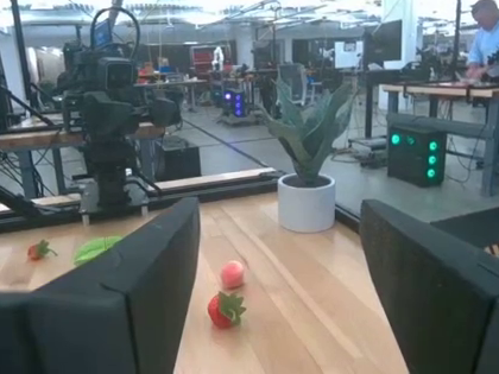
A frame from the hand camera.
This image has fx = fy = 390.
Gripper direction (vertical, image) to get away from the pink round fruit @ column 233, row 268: up.
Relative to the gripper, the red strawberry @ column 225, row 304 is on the left.
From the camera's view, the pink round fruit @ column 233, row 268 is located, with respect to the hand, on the left.
